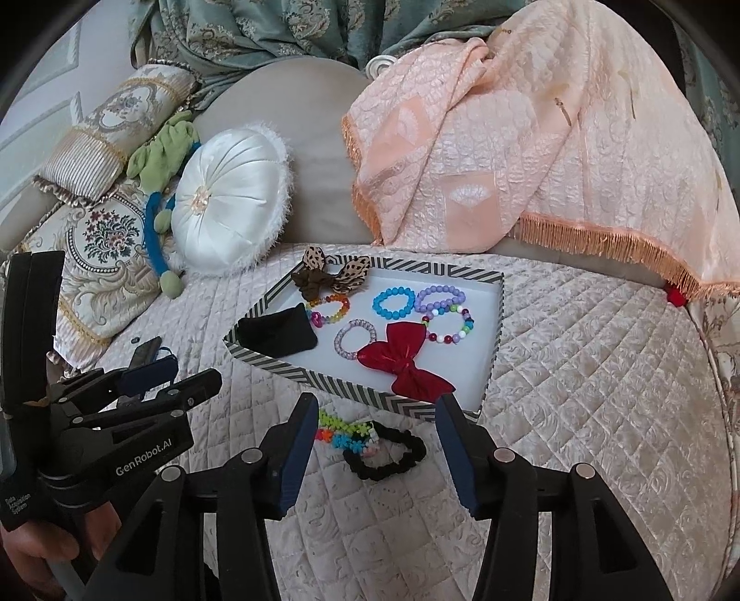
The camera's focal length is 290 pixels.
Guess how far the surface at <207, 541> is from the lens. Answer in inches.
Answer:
About 8 inches from the camera.
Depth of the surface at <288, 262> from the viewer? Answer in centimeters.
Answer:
Around 57 centimeters.
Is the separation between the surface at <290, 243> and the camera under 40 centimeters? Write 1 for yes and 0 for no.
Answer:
0
